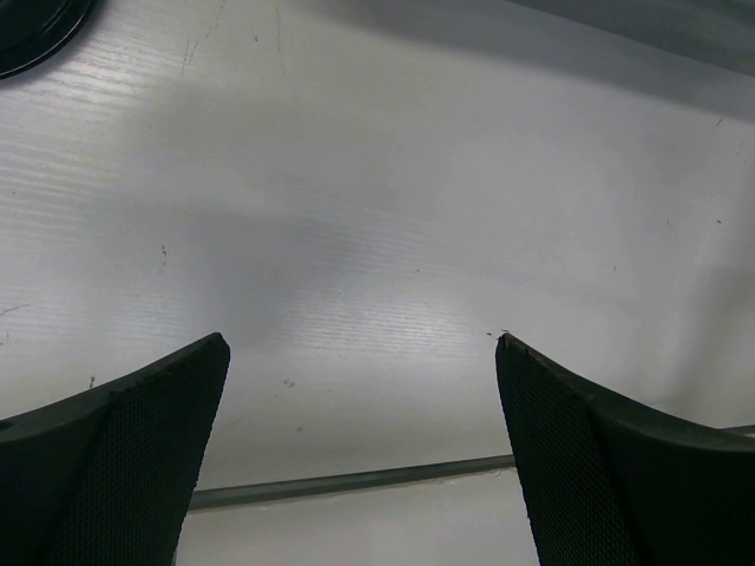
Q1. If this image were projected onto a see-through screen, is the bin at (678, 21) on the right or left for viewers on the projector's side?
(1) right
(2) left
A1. 1

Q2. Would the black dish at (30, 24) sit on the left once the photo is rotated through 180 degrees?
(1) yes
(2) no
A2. 2

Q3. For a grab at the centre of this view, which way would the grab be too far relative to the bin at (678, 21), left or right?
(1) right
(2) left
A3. 2

